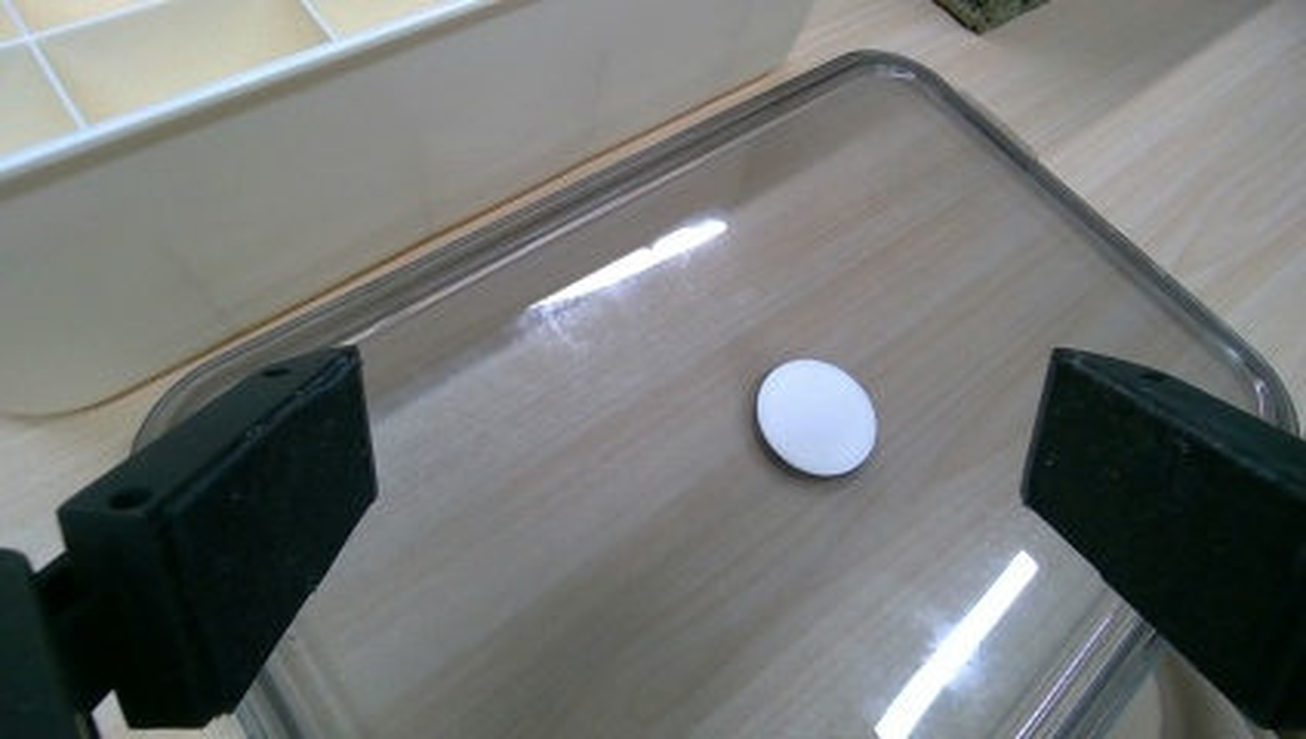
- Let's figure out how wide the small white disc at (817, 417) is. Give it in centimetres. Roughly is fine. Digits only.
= 4
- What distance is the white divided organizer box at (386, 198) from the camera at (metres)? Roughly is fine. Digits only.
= 0.17
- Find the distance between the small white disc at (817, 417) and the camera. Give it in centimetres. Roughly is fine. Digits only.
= 19
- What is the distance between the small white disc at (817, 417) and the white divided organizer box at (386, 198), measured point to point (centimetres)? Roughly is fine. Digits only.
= 13
